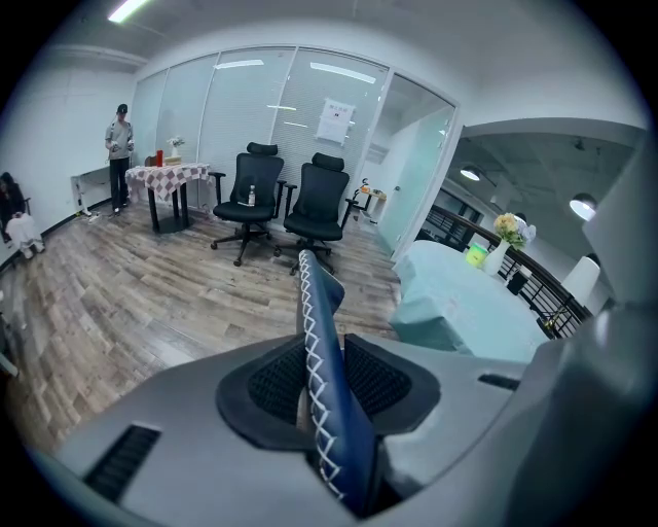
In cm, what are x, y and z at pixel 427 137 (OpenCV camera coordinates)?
(148.2, -184.2, 170.8)

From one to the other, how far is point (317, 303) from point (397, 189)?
9.609 ft

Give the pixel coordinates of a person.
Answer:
(121, 154)

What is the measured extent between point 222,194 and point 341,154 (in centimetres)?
159.3

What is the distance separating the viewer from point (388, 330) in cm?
109.3

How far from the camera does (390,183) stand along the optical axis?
9.562 ft

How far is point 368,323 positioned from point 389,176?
322.1cm

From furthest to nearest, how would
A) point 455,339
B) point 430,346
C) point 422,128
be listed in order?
point 422,128 → point 430,346 → point 455,339

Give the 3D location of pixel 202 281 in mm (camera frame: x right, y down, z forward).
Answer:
(-973, 160, 1006)

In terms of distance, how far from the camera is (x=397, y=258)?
2.173 meters

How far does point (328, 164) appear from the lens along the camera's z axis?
4.815 feet

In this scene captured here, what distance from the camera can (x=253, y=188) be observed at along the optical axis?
1410 millimetres

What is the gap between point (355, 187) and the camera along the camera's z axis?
1.739m

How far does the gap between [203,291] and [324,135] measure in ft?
6.192

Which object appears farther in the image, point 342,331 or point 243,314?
point 342,331

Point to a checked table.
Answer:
(170, 174)

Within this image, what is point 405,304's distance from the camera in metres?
0.335

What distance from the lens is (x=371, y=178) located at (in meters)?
4.011

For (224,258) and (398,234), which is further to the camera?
(398,234)
